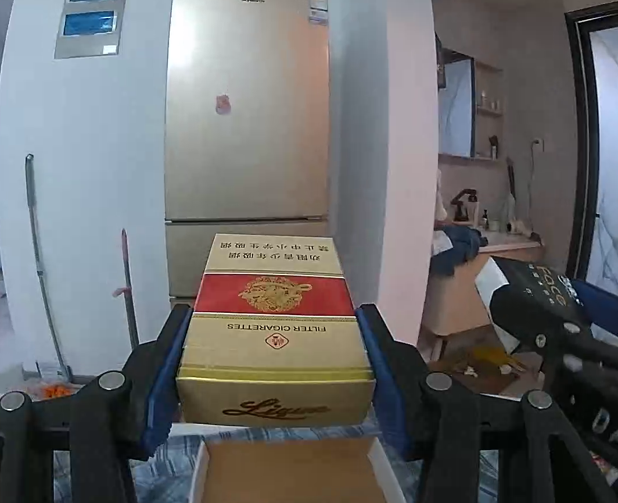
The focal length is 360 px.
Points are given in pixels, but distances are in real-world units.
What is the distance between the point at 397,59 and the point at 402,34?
117 millimetres

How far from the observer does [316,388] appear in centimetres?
9.0

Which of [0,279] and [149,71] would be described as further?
[0,279]

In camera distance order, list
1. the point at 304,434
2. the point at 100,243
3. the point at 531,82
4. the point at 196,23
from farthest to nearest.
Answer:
1. the point at 531,82
2. the point at 100,243
3. the point at 196,23
4. the point at 304,434

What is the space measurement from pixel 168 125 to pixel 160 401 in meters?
1.044

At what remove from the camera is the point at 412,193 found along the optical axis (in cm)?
134.4

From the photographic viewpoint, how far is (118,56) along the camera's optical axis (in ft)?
4.113

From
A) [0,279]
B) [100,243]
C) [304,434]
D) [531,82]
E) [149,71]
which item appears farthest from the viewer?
[0,279]

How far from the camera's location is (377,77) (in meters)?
1.284

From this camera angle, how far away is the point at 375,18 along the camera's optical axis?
1226 millimetres

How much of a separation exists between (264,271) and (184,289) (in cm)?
104.0

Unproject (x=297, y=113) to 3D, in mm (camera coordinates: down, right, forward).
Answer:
(-434, -33, 1067)

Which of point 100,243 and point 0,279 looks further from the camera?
point 0,279

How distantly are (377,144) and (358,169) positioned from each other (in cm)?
18.0

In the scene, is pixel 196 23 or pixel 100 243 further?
pixel 100 243

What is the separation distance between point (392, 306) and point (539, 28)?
6.309 ft

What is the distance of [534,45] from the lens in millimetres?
1626

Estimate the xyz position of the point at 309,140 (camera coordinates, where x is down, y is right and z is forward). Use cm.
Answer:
(-35.2, 0.6, 110.2)

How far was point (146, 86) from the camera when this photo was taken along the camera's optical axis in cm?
133.3

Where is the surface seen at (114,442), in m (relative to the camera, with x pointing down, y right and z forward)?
(0.040, -0.038, 0.057)

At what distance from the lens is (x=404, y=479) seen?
16.39 inches

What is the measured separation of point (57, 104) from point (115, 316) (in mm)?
1049

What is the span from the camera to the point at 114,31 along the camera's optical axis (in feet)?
3.969
